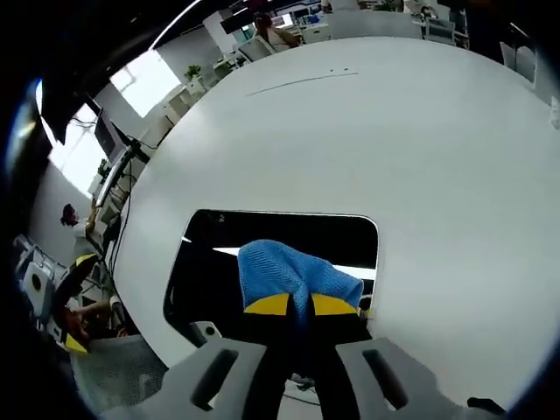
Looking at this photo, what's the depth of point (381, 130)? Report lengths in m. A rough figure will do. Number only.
0.19
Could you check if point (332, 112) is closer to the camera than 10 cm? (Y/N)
N
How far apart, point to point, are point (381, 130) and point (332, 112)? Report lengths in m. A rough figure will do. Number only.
0.09
